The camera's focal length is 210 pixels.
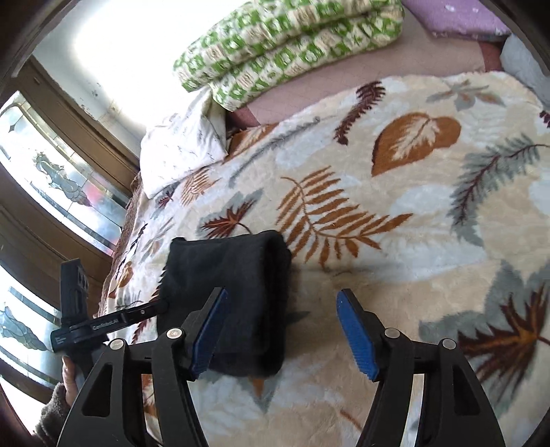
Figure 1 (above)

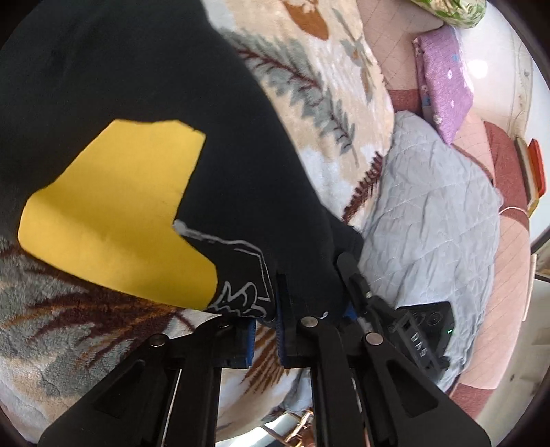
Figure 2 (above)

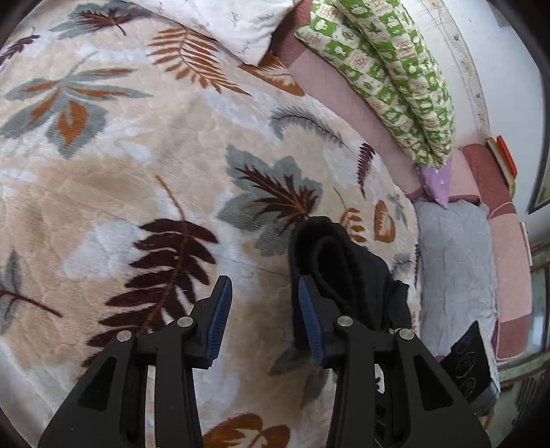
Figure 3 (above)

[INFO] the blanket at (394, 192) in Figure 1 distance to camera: 20.2 centimeters.
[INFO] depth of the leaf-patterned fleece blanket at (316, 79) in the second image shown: 15.0 centimeters.
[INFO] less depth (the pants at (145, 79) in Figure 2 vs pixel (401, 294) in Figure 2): The pants at (145, 79) in Figure 2.
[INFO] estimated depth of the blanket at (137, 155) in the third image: 13.8 centimeters.
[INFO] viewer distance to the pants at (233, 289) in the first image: 16.9 centimeters.
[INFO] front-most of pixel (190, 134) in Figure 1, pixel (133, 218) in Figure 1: Pixel (190, 134) in Figure 1.
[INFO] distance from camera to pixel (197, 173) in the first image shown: 54.2 centimeters.
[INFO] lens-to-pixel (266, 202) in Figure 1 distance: 31.1 centimeters.
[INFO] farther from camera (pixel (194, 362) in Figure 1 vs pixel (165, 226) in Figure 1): Pixel (165, 226) in Figure 1.
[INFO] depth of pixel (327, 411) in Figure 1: 12.2 centimeters.
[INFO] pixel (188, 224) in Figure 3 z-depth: 15.6 centimeters.
